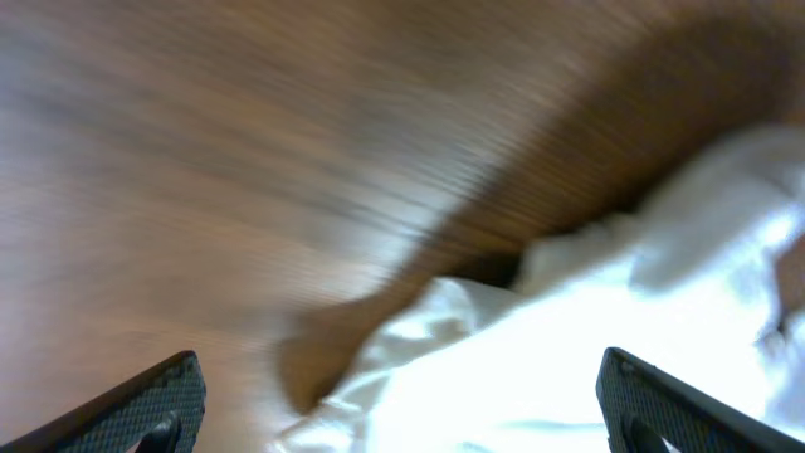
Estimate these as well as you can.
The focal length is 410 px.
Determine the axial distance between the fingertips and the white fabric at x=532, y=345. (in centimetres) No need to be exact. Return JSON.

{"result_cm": 3}

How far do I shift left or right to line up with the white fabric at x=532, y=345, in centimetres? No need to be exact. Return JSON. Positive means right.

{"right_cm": 4}

